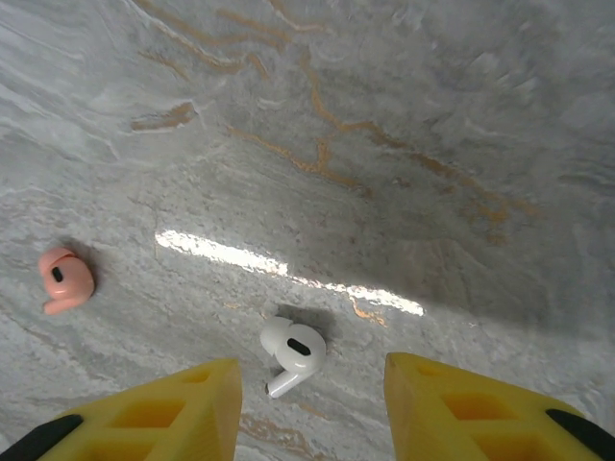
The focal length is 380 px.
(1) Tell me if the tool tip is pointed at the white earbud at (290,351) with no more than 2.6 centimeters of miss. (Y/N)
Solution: Y
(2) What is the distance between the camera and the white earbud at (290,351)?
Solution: 11.7 centimeters
